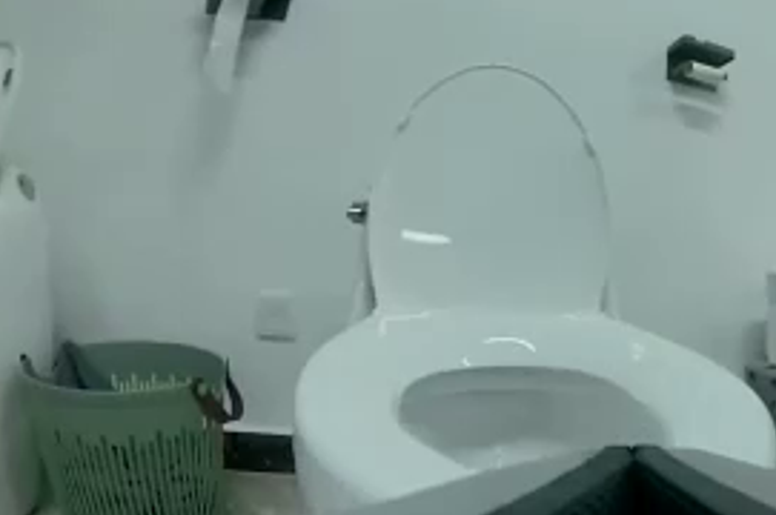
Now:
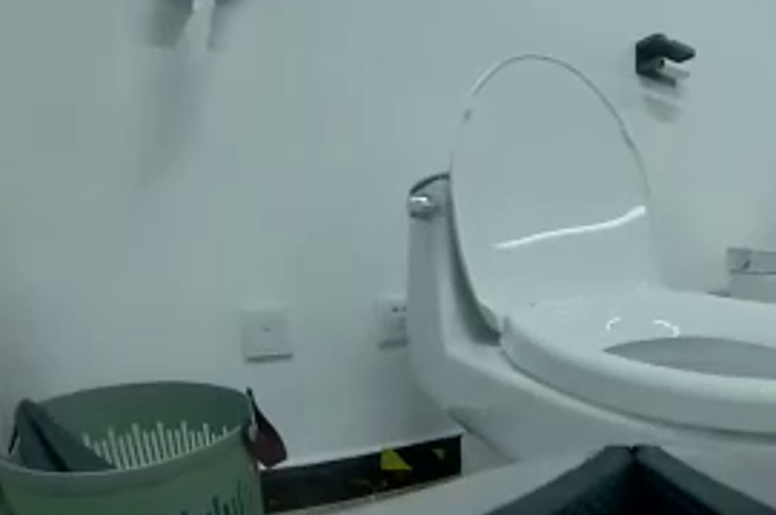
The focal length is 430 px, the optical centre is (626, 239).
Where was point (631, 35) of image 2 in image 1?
[665, 40]
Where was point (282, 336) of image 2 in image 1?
[287, 320]
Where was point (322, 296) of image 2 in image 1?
[324, 289]
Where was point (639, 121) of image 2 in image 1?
[664, 130]
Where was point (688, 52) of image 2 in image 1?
[726, 55]
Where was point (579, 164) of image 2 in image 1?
[524, 174]
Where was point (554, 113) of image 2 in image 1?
[502, 122]
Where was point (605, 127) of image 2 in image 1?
[564, 135]
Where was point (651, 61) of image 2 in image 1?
[680, 65]
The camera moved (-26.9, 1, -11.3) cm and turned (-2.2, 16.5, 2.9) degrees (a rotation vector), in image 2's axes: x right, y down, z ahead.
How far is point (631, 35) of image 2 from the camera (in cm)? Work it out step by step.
Same point in image 1: (665, 40)
Lens distortion: too large to triangulate
Depth by eye: about 122.6 cm
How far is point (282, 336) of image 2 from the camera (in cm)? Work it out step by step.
Same point in image 1: (287, 320)
Lens distortion: too large to triangulate
Depth by eye: about 66.1 cm
